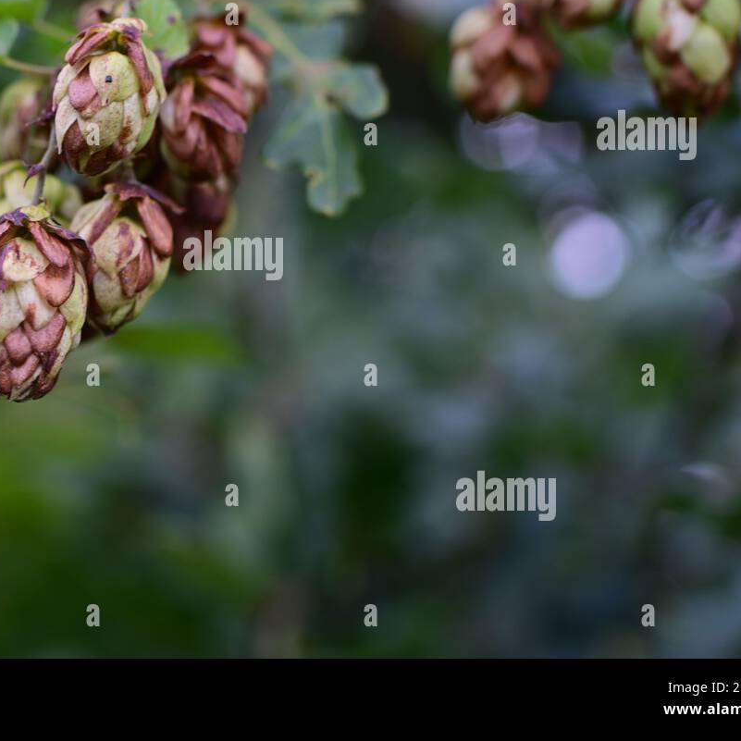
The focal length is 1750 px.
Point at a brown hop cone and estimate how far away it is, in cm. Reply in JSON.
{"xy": [23, 302], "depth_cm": 29.3}
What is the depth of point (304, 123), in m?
0.372
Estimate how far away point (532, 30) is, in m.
0.374
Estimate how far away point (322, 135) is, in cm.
37.1
